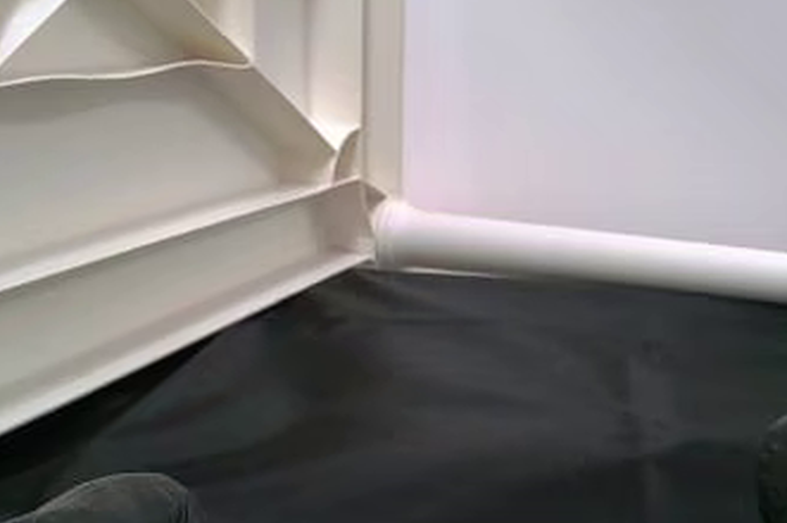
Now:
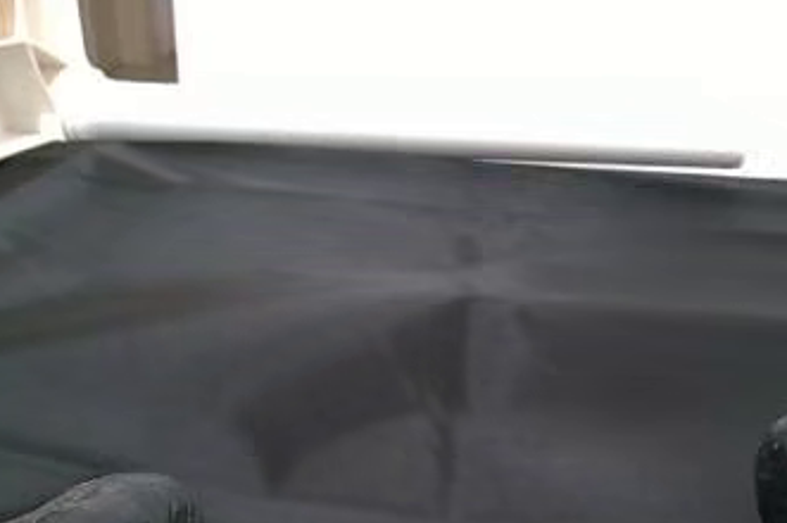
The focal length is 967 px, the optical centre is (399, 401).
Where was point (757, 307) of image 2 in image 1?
out of view
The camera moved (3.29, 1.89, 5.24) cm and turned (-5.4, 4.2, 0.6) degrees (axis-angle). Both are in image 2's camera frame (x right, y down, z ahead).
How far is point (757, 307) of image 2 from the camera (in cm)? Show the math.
Same point in image 1: out of view, so can't triangulate
Estimated depth ~ 45.7 cm
